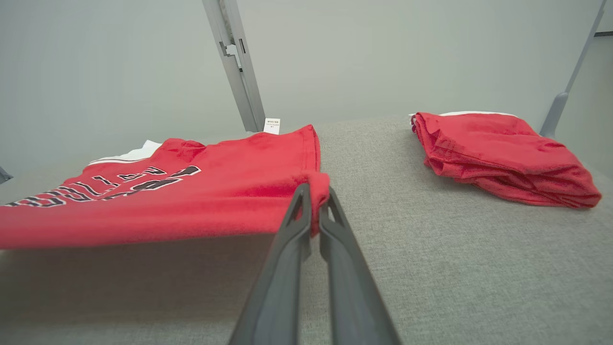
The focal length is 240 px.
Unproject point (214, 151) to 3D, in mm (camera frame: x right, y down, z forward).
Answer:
(-137, -30, 352)

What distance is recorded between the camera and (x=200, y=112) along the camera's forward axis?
722 millimetres

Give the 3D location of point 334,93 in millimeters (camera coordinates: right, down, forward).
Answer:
(83, -232, 696)

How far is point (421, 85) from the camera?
685 mm

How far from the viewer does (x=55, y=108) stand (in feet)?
2.280

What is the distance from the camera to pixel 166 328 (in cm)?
18.1

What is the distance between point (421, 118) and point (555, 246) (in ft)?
0.598

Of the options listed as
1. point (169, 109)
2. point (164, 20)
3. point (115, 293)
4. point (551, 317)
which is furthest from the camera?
point (169, 109)

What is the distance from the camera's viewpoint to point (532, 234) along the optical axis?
201 millimetres

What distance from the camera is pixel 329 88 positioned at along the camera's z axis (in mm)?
690

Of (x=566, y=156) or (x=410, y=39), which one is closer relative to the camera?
(x=566, y=156)

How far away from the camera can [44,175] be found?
43.5 centimetres

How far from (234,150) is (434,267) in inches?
11.26

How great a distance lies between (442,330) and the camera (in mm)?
156

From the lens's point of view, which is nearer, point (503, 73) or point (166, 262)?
point (166, 262)

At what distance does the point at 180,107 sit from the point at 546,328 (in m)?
0.839

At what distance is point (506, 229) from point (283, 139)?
281mm

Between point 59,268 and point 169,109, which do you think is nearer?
point 59,268

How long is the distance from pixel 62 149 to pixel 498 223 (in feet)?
3.845

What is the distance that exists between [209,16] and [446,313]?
0.736 m

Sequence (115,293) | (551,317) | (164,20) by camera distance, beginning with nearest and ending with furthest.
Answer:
(551,317), (115,293), (164,20)

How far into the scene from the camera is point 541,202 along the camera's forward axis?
22.2cm

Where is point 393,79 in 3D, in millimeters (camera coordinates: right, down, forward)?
(250, -267, 676)
